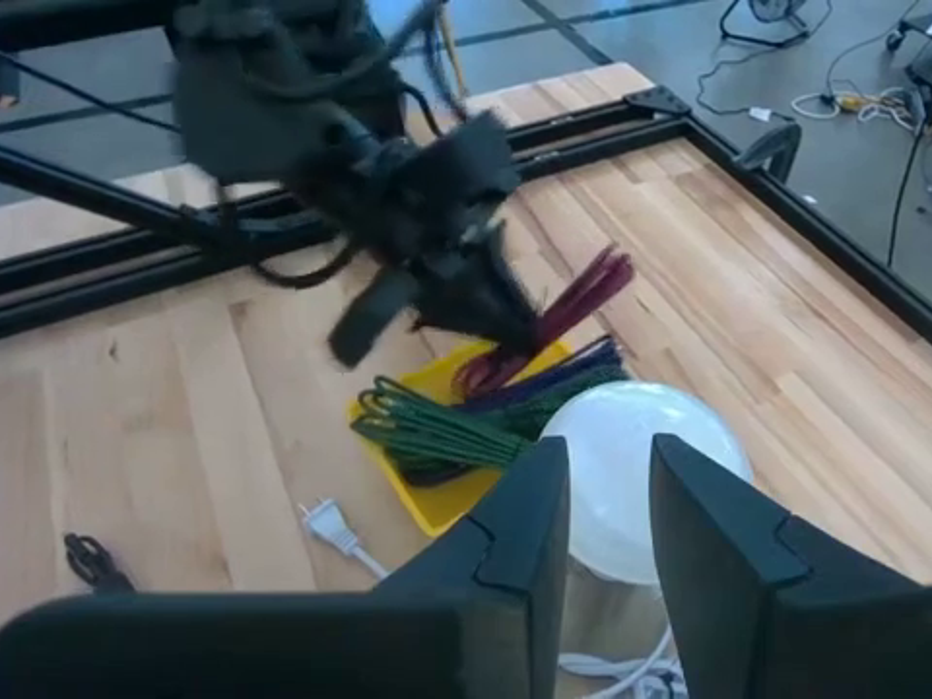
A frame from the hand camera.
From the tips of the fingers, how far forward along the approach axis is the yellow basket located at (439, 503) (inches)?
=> 10.4
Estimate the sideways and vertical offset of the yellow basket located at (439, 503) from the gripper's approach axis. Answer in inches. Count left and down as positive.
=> [3.5, 7.4]
